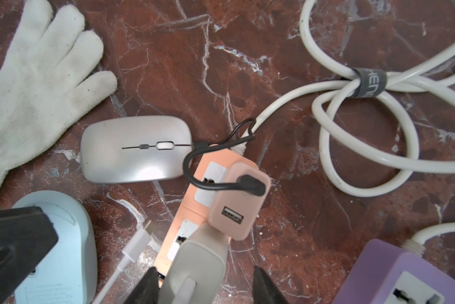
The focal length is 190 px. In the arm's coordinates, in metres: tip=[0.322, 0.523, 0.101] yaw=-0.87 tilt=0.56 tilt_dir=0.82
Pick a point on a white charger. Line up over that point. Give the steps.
White charger: pixel (195, 260)
Spot straight below the gripper: (205, 275)
Offset right in the image ≈ -0.004 m
Offset up in the image ≈ 0.008 m
Image right, in the arm's axes = (cos(yaw), sin(yaw)) = (cos(-0.87), sin(-0.87)) = (0.645, -0.764)
Image up, in the arm's axes = (-sin(yaw), cos(yaw)) = (0.764, 0.645)
Move = offset right × image right + offset up × image up = -0.004 × (0.645, -0.764) + 0.008 × (0.764, 0.645) = (0.004, 0.008) m
Target = tip + move = (0.322, 0.523) + (0.004, 0.008) = (0.326, 0.531) m
Length of the move = √(0.004² + 0.008²) = 0.009 m
Lined up already (within 0.02 m)? 0.009 < 0.02, so yes
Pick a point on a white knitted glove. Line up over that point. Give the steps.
White knitted glove: pixel (15, 92)
Spot straight below the gripper: (205, 275)
Offset right in the image ≈ -0.204 m
Offset up in the image ≈ 0.132 m
Image right, in the arm's axes = (cos(yaw), sin(yaw)) = (cos(-0.87), sin(-0.87)) = (0.645, -0.764)
Image up, in the arm's axes = (-sin(yaw), cos(yaw)) = (0.764, 0.645)
Move = offset right × image right + offset up × image up = -0.204 × (0.645, -0.764) + 0.132 × (0.764, 0.645) = (-0.031, 0.241) m
Target = tip + move = (0.322, 0.523) + (-0.031, 0.241) = (0.291, 0.764) m
Length of the move = √((-0.031)² + 0.241²) = 0.243 m
Lined up already (within 0.02 m)? 0.243 ≥ 0.02, so no
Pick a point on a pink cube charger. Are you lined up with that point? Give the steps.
Pink cube charger: pixel (241, 199)
Spot straight below the gripper: (205, 275)
Offset right in the image ≈ 0.020 m
Offset up in the image ≈ 0.034 m
Image right, in the arm's axes = (cos(yaw), sin(yaw)) = (cos(-0.87), sin(-0.87)) = (0.645, -0.764)
Image up, in the arm's axes = (-sin(yaw), cos(yaw)) = (0.764, 0.645)
Move = offset right × image right + offset up × image up = 0.020 × (0.645, -0.764) + 0.034 × (0.764, 0.645) = (0.039, 0.007) m
Target = tip + move = (0.322, 0.523) + (0.039, 0.007) = (0.361, 0.530) m
Length of the move = √(0.039² + 0.007²) = 0.040 m
Lined up (within 0.02 m)? 0.040 ≥ 0.02, so no
